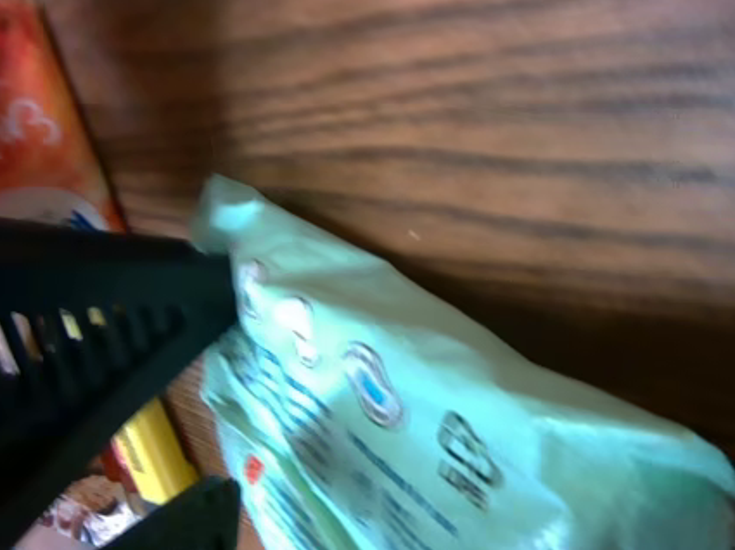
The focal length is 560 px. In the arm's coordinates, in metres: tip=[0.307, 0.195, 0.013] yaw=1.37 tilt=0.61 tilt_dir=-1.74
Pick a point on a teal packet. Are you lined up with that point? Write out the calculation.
Teal packet: pixel (467, 488)
Where the gripper would land if lowered vertically: (424, 508)
Offset right in the picture ~ 0.011 m
Offset up in the picture ~ 0.016 m
Picture right, in the arm's axes = (cos(yaw), sin(yaw)) = (cos(1.37), sin(1.37)) = (0.199, 0.980)
Picture up, in the arm's axes = (-sin(yaw), cos(yaw)) = (-0.980, 0.199)
Move = offset right * picture right + offset up * picture up = 0.011 * (0.199, 0.980) + 0.016 * (-0.980, 0.199) = (-0.013, 0.014) m
Goal = tip + move = (0.307, 0.195) + (-0.013, 0.014) = (0.294, 0.209) m
Length of the move = sqrt((-0.013)**2 + 0.014**2) = 0.019 m
Lined up (within 0.02 m)? 0.019 < 0.02, so yes
